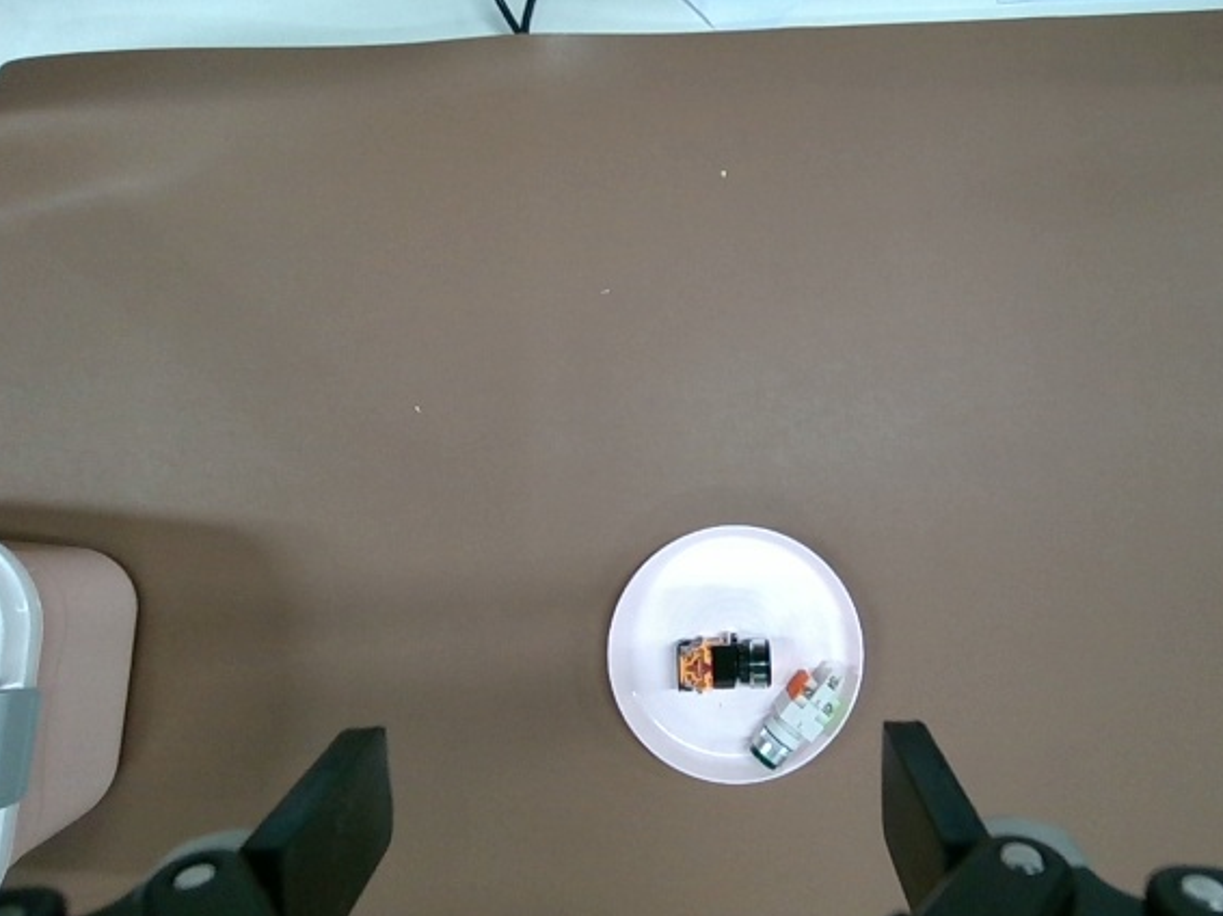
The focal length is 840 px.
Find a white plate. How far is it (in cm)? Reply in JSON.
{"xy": [750, 582], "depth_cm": 62.1}
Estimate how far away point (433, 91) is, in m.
0.652
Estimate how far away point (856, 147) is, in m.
0.649
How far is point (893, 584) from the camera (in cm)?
62.4
